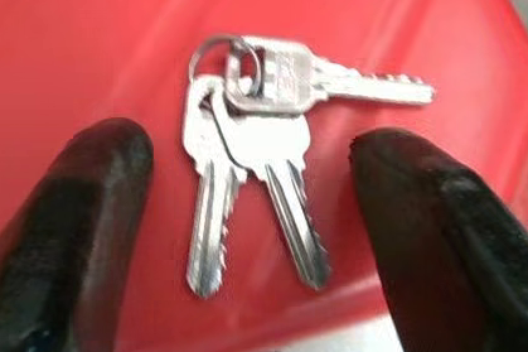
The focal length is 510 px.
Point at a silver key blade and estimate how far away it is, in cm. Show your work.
Position in the image: (311, 260)
Opposite edges: (278, 163), (320, 288)
Size in pixels = sqrt((320 - 278)^2 + (288 - 163)^2) = 132 px
Physical size: about 2.6 cm
Distance = focal length * physical size / size in pixels = 510 * 2.6 / 132 = 10.0 cm
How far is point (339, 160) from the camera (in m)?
0.107
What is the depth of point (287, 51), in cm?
11.2
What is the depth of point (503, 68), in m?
0.118
